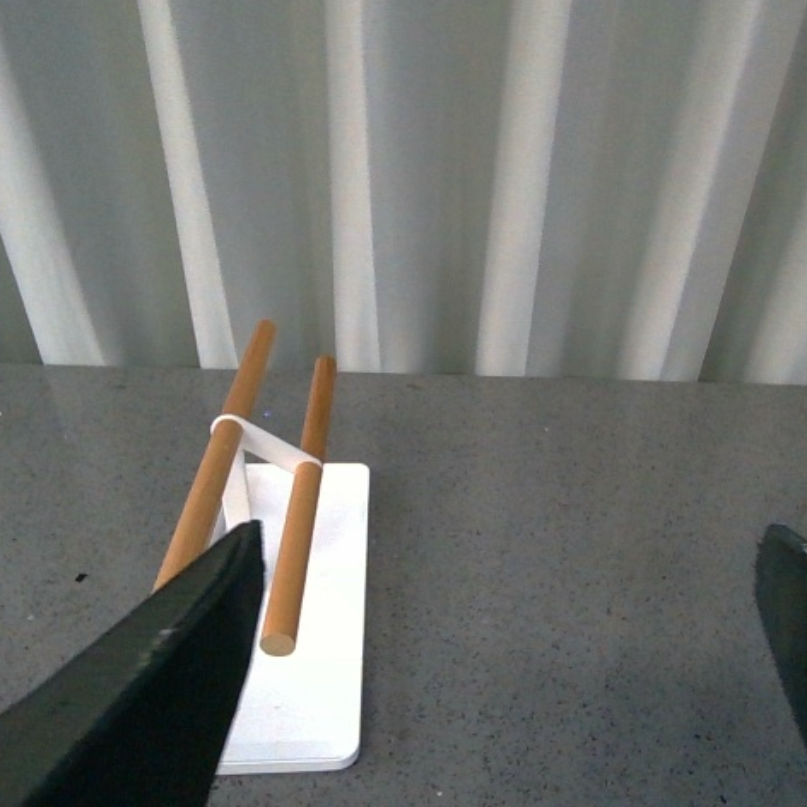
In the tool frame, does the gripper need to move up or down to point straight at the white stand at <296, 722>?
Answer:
down
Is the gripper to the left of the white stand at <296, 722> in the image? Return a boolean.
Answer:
false
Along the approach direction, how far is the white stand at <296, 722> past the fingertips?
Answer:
15.5 centimeters
